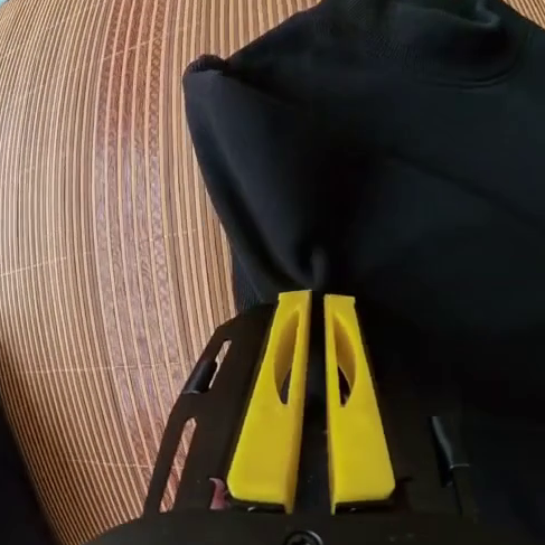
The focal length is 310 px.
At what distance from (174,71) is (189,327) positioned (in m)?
0.20

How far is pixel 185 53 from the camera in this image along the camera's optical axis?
0.23 metres

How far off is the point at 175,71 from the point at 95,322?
0.21 meters

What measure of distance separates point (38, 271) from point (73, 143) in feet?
0.37

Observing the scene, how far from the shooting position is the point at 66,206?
0.786ft

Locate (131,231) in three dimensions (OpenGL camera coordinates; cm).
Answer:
(-10.5, 3.2, -22.5)

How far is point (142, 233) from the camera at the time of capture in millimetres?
223

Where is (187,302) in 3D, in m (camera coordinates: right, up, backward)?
(-0.059, -0.020, -0.214)

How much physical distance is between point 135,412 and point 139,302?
0.09 meters

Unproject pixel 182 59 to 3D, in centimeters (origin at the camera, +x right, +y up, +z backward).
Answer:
(-7.9, 17.5, -22.7)

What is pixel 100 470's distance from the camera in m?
0.23

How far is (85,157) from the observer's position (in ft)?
0.78

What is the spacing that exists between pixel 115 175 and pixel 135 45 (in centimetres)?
12.9

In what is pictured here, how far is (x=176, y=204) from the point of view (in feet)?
0.72

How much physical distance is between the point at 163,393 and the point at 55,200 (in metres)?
0.19

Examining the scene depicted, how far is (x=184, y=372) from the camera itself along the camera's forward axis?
8.39 inches

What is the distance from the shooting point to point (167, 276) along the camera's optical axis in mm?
218

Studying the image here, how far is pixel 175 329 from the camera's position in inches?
8.48
